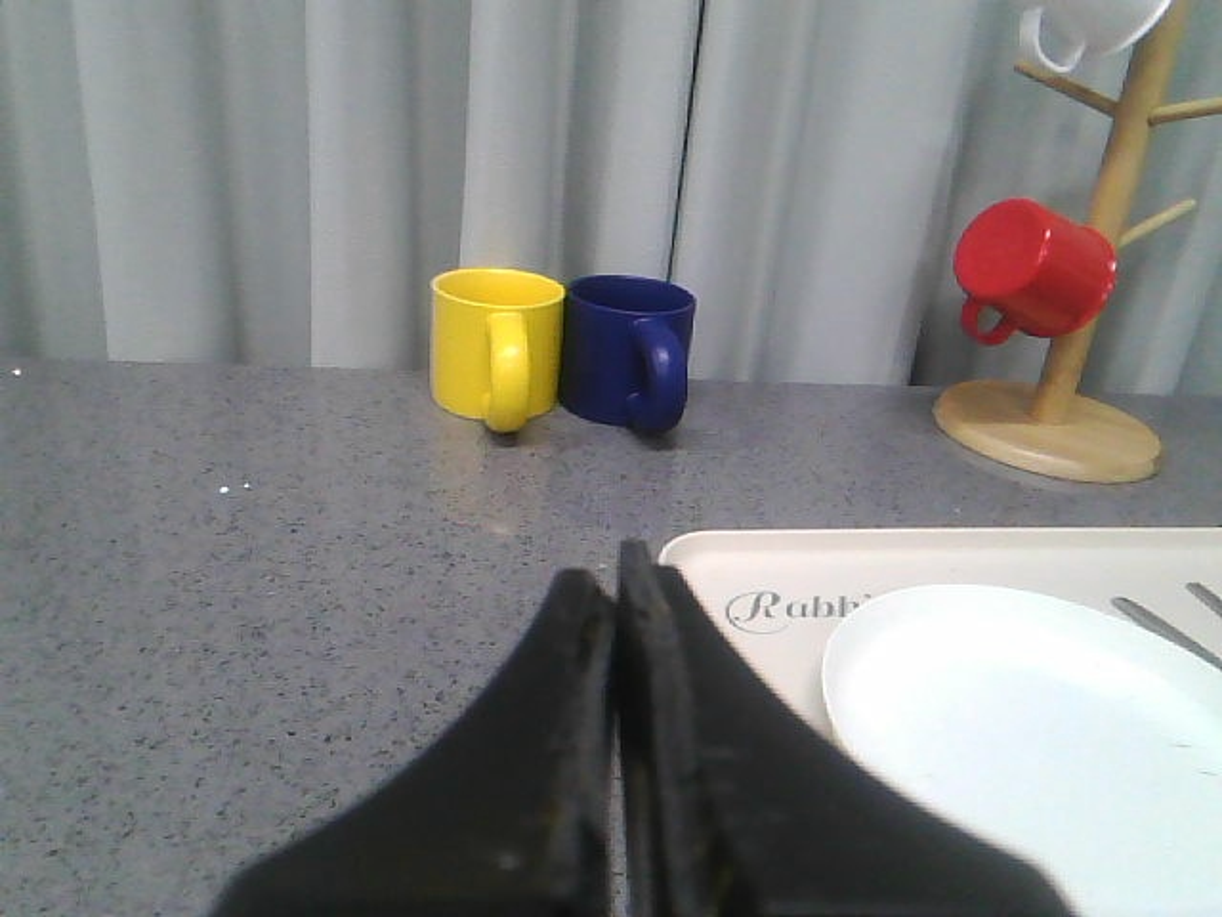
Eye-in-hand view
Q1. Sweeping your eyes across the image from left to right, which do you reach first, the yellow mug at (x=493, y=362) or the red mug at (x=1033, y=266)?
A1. The yellow mug.

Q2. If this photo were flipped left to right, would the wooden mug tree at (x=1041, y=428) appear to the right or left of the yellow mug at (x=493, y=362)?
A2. Left.

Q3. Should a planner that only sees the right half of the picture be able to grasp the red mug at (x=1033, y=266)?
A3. Yes.

